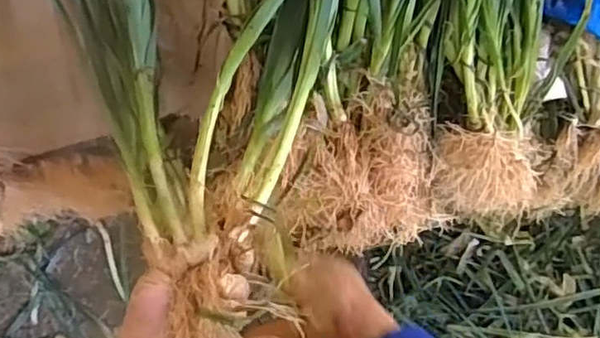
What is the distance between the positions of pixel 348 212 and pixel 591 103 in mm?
381

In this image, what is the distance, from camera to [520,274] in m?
1.189

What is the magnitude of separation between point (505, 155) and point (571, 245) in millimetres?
659

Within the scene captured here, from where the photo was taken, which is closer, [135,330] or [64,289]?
[135,330]

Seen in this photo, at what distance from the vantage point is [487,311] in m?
1.240

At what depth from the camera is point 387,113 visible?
0.678m

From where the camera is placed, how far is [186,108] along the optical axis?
2.332ft

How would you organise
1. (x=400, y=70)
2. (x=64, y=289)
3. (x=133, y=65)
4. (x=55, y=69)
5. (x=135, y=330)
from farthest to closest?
(x=64, y=289) > (x=55, y=69) > (x=400, y=70) > (x=133, y=65) > (x=135, y=330)

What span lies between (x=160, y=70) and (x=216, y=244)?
0.314 m

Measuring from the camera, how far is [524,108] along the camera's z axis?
0.734 m

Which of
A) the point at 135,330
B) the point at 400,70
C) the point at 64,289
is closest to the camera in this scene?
the point at 135,330

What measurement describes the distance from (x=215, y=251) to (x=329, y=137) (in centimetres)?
24.2

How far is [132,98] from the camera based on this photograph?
0.637 m

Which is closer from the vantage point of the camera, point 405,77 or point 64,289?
point 405,77

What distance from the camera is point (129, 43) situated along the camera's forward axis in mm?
650

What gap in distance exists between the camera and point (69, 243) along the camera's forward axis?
1428 mm

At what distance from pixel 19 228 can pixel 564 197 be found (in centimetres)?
114.8

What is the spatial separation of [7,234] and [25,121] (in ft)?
2.178

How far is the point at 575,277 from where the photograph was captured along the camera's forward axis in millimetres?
1264

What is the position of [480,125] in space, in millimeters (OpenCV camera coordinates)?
(222, -53, 699)

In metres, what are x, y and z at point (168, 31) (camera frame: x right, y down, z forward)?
(-0.149, -0.163, 0.727)

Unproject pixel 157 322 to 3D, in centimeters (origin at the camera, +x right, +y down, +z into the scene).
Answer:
(-9.8, 10.9, 46.0)
